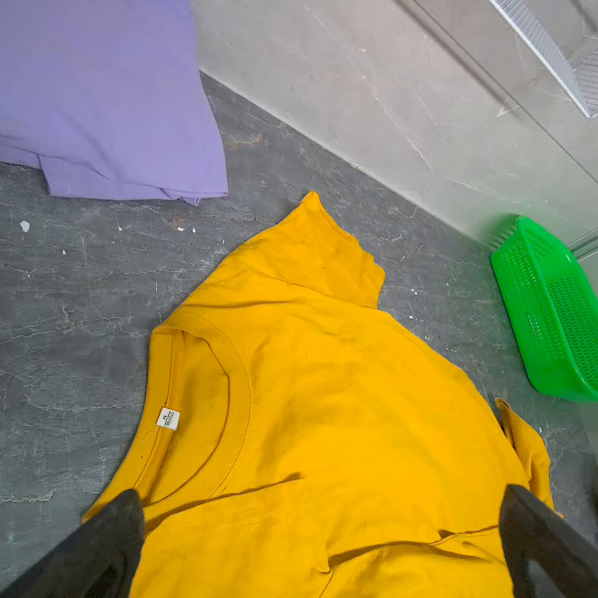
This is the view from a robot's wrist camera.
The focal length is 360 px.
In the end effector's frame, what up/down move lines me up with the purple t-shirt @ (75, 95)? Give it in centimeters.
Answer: Up by 10.1 centimetres.
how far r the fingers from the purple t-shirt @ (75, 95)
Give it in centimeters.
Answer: 38.9 centimetres.
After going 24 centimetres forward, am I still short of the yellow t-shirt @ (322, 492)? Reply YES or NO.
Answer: NO.
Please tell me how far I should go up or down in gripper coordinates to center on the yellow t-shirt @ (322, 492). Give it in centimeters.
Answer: Down by 21.3 centimetres.
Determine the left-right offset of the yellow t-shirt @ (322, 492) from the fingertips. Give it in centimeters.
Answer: Left by 0.1 centimetres.
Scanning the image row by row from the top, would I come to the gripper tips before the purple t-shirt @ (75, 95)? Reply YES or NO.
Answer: NO.
